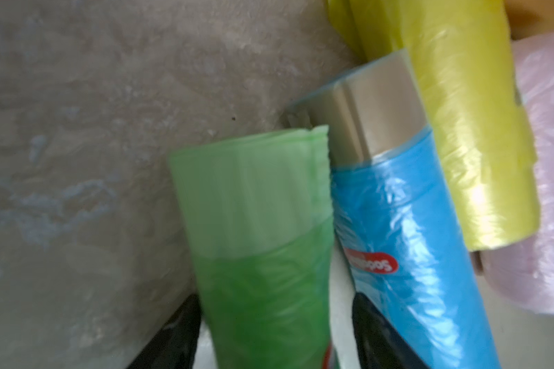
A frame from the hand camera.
If you extend the line from the yellow roll at (x=433, y=11) through the pink roll at (x=544, y=271) beyond the pink roll at (x=544, y=271), does it keep heading right or left horizontally?
right
Suppose the pink roll at (x=544, y=271) gets nudged to the right in the picture; would it end up more centred?
no
Which way, right or left, should you tell someone standing behind the camera and facing the same way to turn so the yellow roll at (x=433, y=11) is straight ahead?
right
Would `dist(the blue roll at (x=396, y=222)) < dist(the pink roll at (x=544, y=271))` evaluate to true, with dist measured from the camera?
yes
To spot the blue roll at (x=396, y=222) near the beginning of an edge-to-edge sweep of the photo, should the sweep begin at the right or left edge?
right
